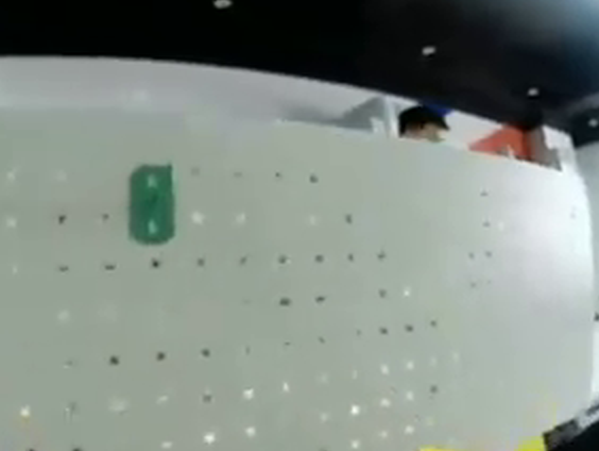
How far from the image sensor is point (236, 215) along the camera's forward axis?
0.866 feet

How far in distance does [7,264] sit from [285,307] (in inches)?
6.40

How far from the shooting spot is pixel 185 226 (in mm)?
248

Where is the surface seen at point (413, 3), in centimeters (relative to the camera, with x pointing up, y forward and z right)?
(142.5, 261.9, 77.8)

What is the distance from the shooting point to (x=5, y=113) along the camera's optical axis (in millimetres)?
205

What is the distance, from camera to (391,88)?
3.503 meters

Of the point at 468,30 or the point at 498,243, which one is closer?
the point at 498,243

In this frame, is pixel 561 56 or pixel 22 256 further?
pixel 561 56

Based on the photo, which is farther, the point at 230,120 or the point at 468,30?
the point at 468,30

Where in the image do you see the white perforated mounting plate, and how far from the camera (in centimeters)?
[217,369], 24.5 centimeters

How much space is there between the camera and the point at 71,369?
206mm

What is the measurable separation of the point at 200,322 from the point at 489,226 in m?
0.268

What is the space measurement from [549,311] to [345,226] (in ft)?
0.912

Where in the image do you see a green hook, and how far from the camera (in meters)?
(151, 201), 0.240 meters

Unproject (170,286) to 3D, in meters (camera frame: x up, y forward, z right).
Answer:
(-0.033, 0.239, -0.070)

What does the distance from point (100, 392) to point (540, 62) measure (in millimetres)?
4141

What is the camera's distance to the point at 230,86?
2962 millimetres

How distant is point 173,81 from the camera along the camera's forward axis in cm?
278.2

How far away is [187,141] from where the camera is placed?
10.04 inches
